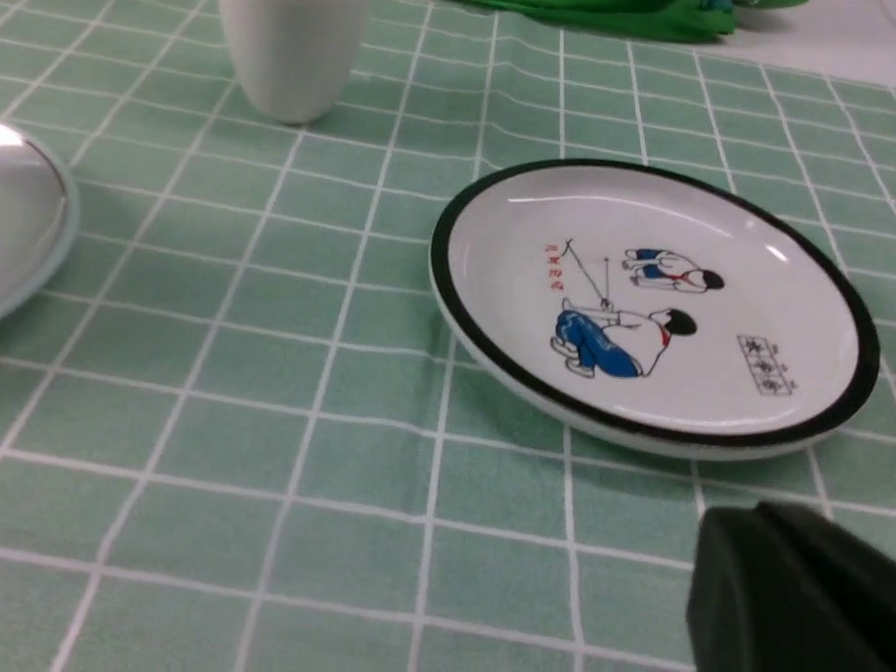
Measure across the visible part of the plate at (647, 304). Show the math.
Real size: about 19.2 cm
Edge pixels: (434, 232), (872, 388)
Size in pixels = sqrt((872 - 434)^2 + (388 - 232)^2) = 465 px
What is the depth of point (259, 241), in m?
0.389
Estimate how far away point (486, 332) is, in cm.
34.8
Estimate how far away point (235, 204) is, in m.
0.405
